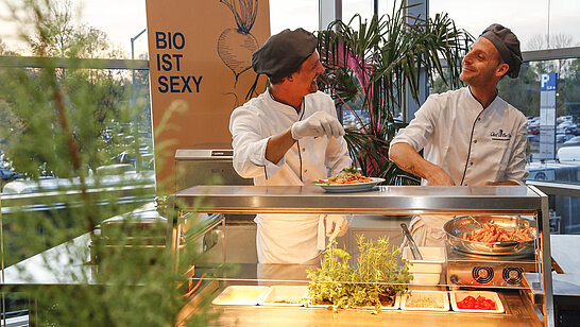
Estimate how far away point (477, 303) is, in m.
1.815
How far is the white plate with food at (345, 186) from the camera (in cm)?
185.4
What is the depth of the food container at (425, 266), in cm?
174.6
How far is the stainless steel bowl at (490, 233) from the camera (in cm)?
170.5
